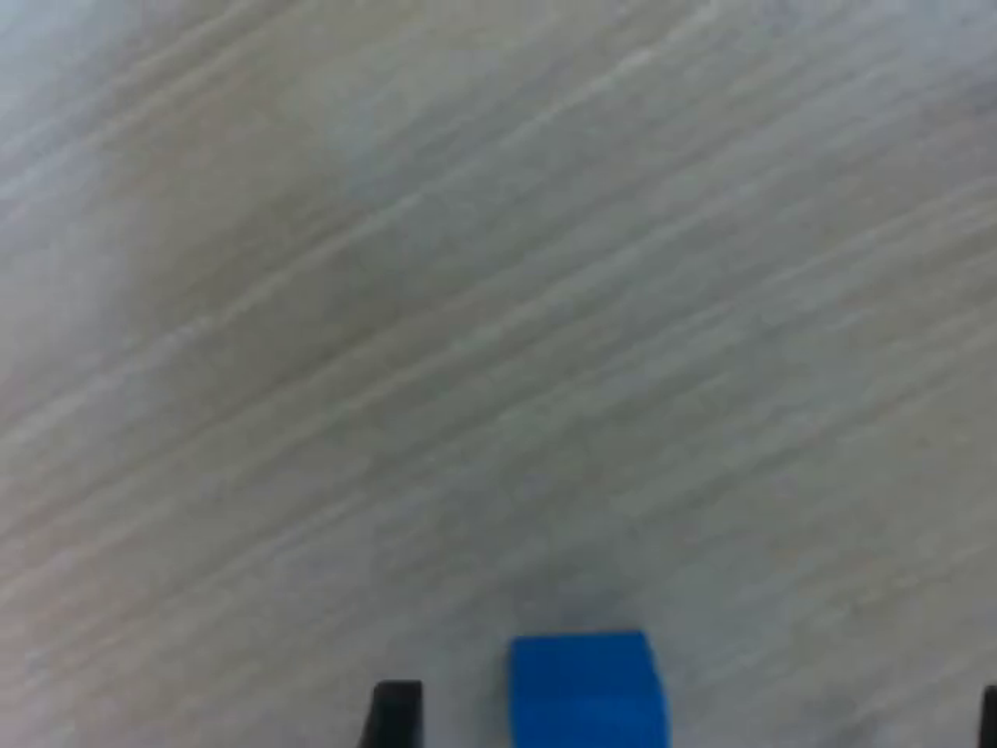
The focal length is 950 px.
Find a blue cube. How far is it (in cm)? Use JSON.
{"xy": [588, 691], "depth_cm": 15.6}
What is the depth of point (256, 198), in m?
0.168
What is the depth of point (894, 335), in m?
0.169
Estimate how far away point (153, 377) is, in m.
0.174
